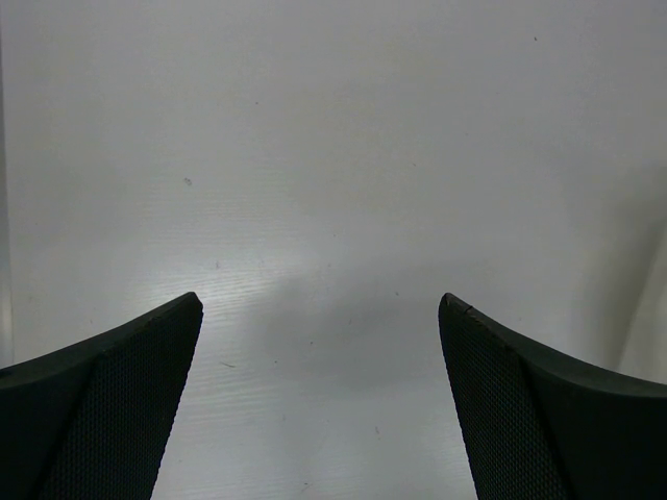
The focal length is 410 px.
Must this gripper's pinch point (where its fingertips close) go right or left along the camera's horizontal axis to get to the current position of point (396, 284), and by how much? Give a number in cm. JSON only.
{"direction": "right", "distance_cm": 6.5}

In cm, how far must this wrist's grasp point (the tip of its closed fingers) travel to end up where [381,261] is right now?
24.2

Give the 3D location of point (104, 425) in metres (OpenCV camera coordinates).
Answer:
(-0.049, 0.037, 0.087)

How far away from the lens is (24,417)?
65mm

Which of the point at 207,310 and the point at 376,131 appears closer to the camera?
the point at 207,310

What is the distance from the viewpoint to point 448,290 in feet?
1.28

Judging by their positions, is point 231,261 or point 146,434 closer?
point 146,434

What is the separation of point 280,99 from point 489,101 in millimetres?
212

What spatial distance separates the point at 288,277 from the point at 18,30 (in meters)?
0.33

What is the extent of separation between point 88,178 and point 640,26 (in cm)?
59.5

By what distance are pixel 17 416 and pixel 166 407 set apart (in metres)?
0.06

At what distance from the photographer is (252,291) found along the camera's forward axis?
36.9 centimetres

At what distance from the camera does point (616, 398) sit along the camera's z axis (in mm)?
55

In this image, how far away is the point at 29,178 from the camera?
0.36 m

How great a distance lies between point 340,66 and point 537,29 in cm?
22.1

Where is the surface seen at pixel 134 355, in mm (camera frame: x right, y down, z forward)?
(-48, 25, 99)

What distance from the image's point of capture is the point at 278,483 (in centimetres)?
35.4

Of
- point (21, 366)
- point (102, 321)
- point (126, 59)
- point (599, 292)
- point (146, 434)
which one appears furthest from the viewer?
point (599, 292)

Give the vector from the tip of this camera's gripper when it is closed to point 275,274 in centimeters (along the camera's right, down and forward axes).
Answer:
(-4.6, 0.2, 22.3)

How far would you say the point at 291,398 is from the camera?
1.189 ft

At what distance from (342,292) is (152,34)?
0.990 feet

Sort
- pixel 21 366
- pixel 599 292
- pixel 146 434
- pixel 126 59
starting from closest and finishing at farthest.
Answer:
pixel 21 366, pixel 146 434, pixel 126 59, pixel 599 292

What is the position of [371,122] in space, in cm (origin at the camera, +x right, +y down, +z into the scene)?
(3.7, -12.9, 40.0)

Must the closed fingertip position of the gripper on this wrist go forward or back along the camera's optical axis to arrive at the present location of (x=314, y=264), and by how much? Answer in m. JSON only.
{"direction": "forward", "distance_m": 0.229}

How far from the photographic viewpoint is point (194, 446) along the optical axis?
34.9 cm

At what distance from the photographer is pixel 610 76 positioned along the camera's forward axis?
17.24 inches

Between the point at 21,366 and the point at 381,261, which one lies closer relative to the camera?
the point at 21,366
